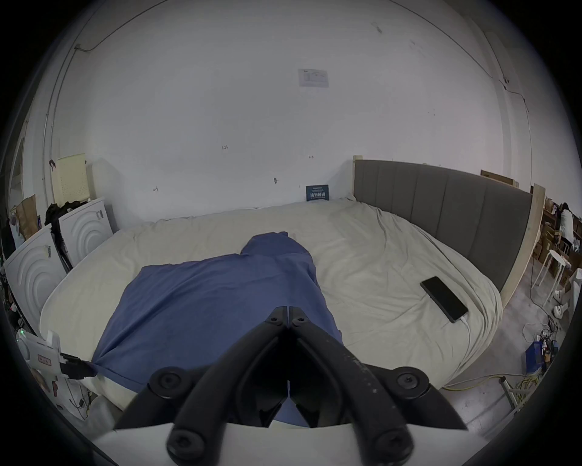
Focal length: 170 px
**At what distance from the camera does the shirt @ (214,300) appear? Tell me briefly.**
0.396 m or so.

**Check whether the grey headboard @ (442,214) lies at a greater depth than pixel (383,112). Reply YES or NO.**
NO

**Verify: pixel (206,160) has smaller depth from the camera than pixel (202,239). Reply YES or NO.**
NO

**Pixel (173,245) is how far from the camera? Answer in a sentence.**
I'd estimate 0.684 m.

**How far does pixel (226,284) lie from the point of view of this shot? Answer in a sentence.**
It's roughly 0.451 m from the lens.

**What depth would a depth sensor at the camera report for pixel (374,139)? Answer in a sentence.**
It's 1.155 m away.

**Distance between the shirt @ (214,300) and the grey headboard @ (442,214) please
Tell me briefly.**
About 0.771 m apart.

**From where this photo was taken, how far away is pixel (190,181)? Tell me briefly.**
Somewhere near 1.109 m.

